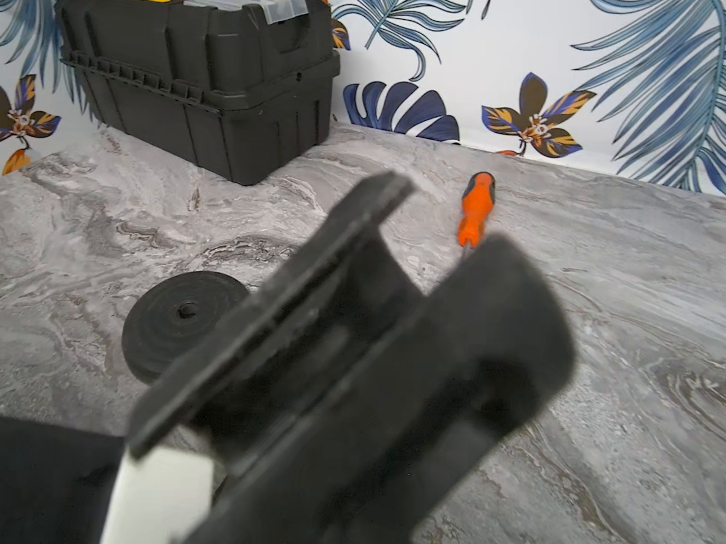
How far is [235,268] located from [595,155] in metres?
0.508

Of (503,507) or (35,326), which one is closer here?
(503,507)

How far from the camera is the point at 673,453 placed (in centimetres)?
27.5

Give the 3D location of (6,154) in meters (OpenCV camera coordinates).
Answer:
(-0.565, -0.173, 0.517)

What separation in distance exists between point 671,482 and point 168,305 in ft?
1.176

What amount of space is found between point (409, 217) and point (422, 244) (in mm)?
45

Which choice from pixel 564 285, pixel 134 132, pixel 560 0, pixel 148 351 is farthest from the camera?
pixel 134 132

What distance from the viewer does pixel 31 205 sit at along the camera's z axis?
1.318 feet

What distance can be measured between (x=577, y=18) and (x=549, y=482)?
48.8cm

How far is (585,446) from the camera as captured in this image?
0.884 ft

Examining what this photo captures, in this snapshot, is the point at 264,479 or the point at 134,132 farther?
the point at 134,132

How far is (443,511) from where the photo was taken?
0.754 feet

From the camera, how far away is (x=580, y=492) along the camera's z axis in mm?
249

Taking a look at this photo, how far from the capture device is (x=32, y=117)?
1.765ft

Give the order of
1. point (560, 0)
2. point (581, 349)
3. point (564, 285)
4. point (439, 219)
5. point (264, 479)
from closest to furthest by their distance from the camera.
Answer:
point (264, 479) → point (581, 349) → point (564, 285) → point (439, 219) → point (560, 0)

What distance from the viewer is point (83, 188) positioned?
0.435 m

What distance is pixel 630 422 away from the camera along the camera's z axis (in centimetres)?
28.7

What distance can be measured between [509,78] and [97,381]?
0.592 meters

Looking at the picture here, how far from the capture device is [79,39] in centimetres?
50.4

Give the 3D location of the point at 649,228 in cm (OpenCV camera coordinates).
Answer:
(30.2, -4.4, 45.5)

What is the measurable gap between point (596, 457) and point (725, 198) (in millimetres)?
424

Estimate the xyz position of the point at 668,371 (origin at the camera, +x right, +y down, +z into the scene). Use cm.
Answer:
(22.3, 6.8, 32.1)

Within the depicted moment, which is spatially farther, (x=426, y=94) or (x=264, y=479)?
(x=426, y=94)
